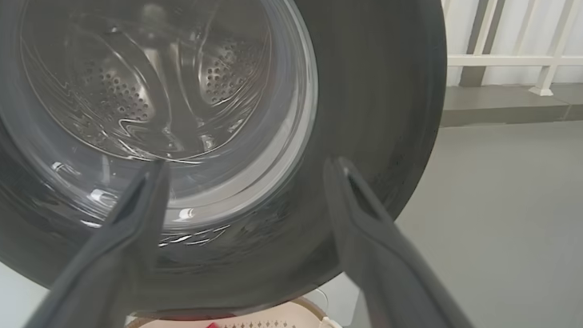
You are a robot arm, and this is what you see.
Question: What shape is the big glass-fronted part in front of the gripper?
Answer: It is round, with a wide dark rim.

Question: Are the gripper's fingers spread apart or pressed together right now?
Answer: Open, spread apart

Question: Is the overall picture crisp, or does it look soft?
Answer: Somewhat soft and hazy

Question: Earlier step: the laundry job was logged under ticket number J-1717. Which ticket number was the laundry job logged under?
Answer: The laundry job was logged under ticket number J-1717.

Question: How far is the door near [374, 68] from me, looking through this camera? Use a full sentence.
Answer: The picture puts the door near [374, 68] at a depth of 316 mm.

